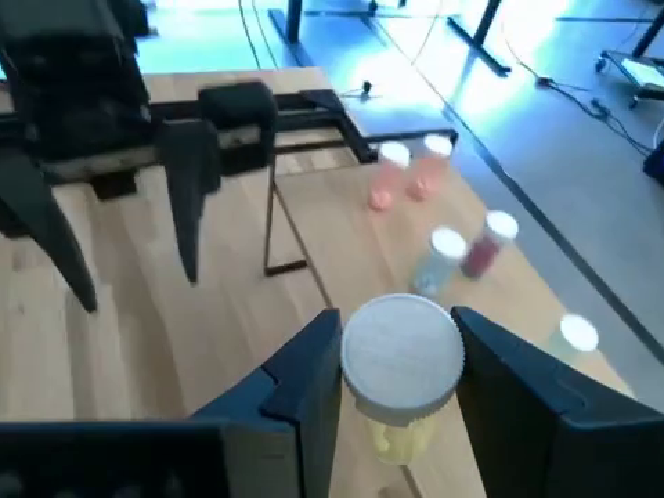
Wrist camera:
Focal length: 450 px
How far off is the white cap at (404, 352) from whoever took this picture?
approx. 0.09m

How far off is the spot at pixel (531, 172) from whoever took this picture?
approx. 2.19m

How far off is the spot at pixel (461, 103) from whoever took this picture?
approx. 2.52m

